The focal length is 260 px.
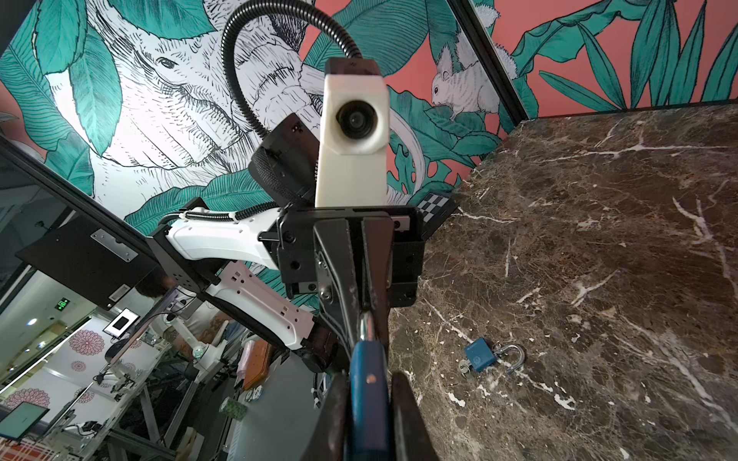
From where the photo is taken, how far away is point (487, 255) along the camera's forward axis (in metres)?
0.520

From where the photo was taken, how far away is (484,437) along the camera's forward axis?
32.7 cm

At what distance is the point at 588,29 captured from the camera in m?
0.494

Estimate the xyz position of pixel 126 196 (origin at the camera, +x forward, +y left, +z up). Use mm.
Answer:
(669, 621, 104)

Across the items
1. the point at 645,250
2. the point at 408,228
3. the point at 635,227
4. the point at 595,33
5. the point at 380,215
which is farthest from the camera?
the point at 595,33

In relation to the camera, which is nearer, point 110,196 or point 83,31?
point 83,31

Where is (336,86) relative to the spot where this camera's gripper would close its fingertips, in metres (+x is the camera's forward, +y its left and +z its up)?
(0.029, 0.013, 0.119)

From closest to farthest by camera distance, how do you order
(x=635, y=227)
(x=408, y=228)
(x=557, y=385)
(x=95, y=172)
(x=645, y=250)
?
(x=408, y=228) → (x=557, y=385) → (x=645, y=250) → (x=635, y=227) → (x=95, y=172)

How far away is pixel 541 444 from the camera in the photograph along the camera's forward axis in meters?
0.286

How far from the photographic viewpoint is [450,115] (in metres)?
0.763

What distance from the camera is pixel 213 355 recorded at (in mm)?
1199

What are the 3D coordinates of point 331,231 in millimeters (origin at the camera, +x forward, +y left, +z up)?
(151, 20, 4)

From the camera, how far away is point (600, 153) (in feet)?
1.589

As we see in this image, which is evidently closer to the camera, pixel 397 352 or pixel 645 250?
pixel 645 250

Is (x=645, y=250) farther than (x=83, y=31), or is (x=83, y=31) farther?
(x=83, y=31)

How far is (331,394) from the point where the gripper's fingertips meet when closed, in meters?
0.019

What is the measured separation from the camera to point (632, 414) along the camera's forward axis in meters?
0.254

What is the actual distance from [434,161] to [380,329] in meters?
0.759

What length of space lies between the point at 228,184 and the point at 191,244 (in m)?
0.397

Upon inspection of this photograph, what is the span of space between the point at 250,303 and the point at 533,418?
17.20 inches

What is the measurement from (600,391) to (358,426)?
0.353 meters

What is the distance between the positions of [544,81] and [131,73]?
979mm

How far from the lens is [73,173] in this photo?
632 millimetres

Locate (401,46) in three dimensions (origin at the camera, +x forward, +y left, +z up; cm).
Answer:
(68.4, -9.4, 47.9)

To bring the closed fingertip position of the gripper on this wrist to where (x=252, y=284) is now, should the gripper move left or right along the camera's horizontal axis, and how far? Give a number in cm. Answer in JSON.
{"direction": "left", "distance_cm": 20.1}

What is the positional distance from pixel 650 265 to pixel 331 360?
52.0 cm

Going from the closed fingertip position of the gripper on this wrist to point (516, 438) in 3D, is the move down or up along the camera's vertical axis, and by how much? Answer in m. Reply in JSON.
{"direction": "down", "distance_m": 0.171}
